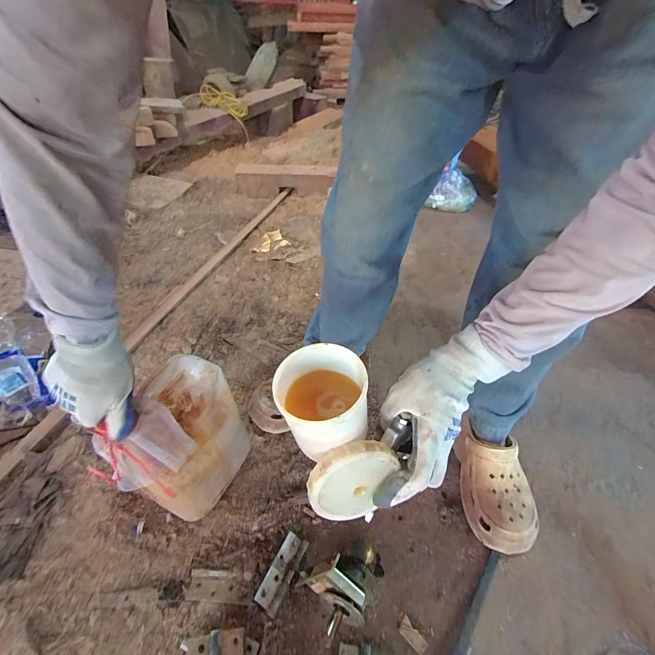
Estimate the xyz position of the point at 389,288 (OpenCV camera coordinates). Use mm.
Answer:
(111, -72, 585)

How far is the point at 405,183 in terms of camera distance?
448mm

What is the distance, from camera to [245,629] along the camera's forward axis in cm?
48.8

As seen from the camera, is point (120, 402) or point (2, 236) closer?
point (120, 402)

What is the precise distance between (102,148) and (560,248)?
370 mm

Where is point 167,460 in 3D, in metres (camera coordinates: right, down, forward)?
(-0.213, 0.176, 0.433)

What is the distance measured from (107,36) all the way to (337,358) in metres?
0.28

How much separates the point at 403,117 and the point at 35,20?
364 mm

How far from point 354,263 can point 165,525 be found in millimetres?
570

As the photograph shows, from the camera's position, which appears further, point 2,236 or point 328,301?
point 2,236

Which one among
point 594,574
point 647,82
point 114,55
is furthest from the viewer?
point 594,574

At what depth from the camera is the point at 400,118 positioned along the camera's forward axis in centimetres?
40.6

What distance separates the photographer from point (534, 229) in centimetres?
42.7

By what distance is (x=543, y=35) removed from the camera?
0.34 meters

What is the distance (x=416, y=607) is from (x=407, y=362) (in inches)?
20.56

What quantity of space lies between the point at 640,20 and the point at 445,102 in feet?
0.57

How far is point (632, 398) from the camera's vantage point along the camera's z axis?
2.717 feet

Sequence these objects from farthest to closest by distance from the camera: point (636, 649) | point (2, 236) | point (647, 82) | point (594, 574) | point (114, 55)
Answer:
point (2, 236), point (594, 574), point (636, 649), point (647, 82), point (114, 55)

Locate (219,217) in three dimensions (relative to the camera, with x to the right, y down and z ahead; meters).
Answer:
(-0.475, -0.487, 1.401)

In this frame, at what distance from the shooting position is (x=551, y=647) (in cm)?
49.5

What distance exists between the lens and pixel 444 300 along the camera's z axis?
1065mm

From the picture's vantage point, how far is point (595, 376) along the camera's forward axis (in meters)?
0.88

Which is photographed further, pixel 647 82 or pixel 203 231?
pixel 203 231
